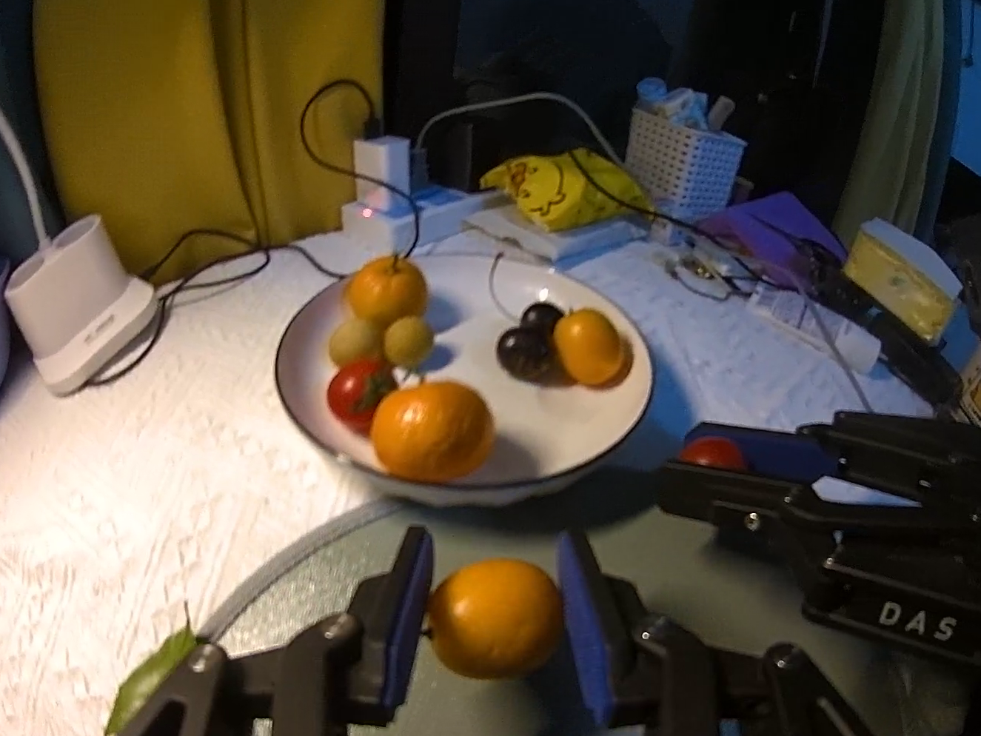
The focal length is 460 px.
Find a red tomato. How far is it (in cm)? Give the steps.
Location: (361, 383)
Edge pixels: (340, 420), (378, 359)
Size in the image = √((378 − 340)² + (420 − 359)²) = 72 px
Actual size ≈ 2.9 cm
Depth = focal length × actual size / size in the image = 460 × 2.9 / 72 = 18.5 cm
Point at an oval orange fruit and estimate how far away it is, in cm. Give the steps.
Location: (431, 430)
Edge pixels: (375, 449), (491, 415)
Size in the image = √((491 − 375)² + (449 − 415)²) = 121 px
Actual size ≈ 4.1 cm
Depth = focal length × actual size / size in the image = 460 × 4.1 / 121 = 15.6 cm
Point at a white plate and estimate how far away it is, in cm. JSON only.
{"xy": [554, 434], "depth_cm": 19.8}
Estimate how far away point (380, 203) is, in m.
0.313
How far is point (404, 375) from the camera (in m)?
0.218
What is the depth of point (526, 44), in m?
0.430
